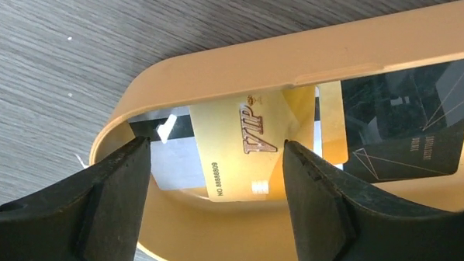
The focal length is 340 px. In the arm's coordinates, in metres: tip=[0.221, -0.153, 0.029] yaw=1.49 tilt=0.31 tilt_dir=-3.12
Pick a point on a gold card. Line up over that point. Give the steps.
Gold card: at (242, 125)
Spot straight below the gripper: (215, 139)
Error right in the image ~ 0.012 m
Error up in the image ~ 0.009 m
Image right, in the arm's axes = (cos(yaw), sin(yaw)) = (cos(1.49), sin(1.49)) = (0.081, 0.997)
Image up, in the arm's axes = (-sin(yaw), cos(yaw)) = (-0.997, 0.081)
Move = error right * image right + error up * image up = 0.012 * (0.081, 0.997) + 0.009 * (-0.997, 0.081) = (-0.008, 0.013) m
Target = tip + move = (0.221, -0.153) + (-0.008, 0.013) = (0.213, -0.140) m
Distance to move = sqrt((-0.008)**2 + 0.013**2) = 0.015 m
Lined up already (within 0.02 m)? 0.015 < 0.02, so yes
